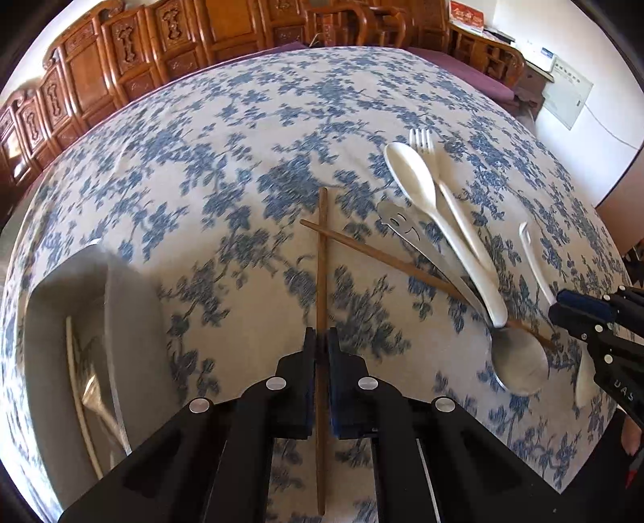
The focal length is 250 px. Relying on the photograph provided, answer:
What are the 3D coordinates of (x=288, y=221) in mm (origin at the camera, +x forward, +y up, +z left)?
(163, 35, 22)

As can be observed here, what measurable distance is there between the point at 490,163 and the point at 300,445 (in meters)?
0.295

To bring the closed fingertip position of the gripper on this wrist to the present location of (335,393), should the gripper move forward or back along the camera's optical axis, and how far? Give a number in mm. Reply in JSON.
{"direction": "back", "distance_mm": 54}

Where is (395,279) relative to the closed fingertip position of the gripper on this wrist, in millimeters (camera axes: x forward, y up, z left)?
(14, 31, -44)

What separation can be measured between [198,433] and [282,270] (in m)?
0.106

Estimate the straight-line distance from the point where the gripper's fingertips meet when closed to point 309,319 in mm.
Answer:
13

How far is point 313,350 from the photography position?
0.330ft

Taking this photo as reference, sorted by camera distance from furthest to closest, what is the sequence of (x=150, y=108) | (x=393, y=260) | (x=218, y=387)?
(x=150, y=108) → (x=393, y=260) → (x=218, y=387)

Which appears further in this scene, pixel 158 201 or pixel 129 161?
pixel 129 161

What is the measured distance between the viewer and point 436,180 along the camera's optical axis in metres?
0.176

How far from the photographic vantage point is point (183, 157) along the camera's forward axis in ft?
0.667

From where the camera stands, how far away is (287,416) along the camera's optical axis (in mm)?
68

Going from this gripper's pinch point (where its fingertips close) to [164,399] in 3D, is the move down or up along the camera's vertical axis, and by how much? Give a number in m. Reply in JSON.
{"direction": "down", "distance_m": 0.031}

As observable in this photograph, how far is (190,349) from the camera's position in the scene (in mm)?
127

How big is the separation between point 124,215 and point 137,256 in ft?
0.209

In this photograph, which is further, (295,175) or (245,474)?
(295,175)

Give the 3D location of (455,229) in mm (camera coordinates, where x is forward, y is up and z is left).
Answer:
(157, 31, -95)

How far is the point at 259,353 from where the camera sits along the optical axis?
0.127 m

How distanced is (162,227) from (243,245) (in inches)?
3.10

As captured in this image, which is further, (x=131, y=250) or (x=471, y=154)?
(x=471, y=154)

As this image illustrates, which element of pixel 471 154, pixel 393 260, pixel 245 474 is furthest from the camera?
pixel 471 154

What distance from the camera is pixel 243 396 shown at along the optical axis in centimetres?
7.1

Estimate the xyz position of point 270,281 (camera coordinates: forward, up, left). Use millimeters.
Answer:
(145, -5, 31)

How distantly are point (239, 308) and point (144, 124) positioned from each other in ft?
1.208

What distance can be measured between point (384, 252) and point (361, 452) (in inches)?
4.68

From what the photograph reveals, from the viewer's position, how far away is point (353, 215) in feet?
0.542

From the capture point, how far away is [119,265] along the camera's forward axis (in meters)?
0.102
